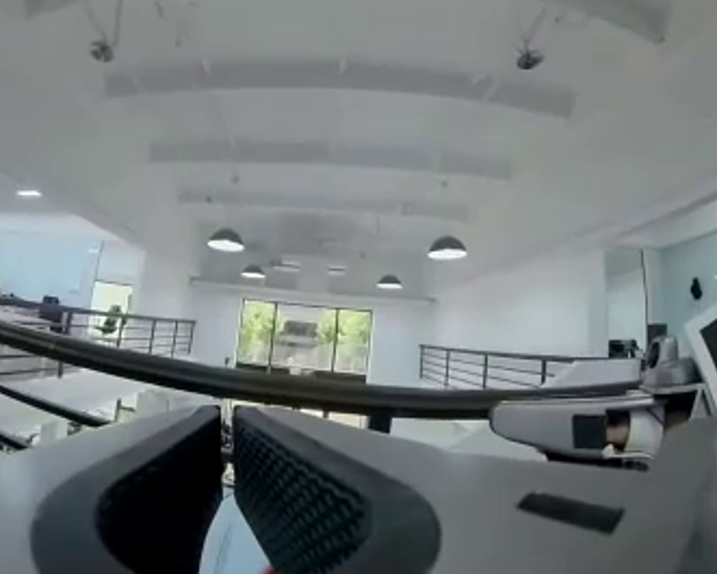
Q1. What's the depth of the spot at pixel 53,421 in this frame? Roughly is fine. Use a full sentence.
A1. The spot at pixel 53,421 lies at roughly 257 centimeters from the camera.

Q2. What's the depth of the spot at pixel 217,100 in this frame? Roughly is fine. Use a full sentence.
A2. From the viewpoint of this photo, the spot at pixel 217,100 is 339 centimeters away.

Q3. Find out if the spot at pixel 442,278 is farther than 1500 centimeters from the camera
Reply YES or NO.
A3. NO

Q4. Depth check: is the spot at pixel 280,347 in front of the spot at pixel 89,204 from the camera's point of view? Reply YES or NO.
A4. NO

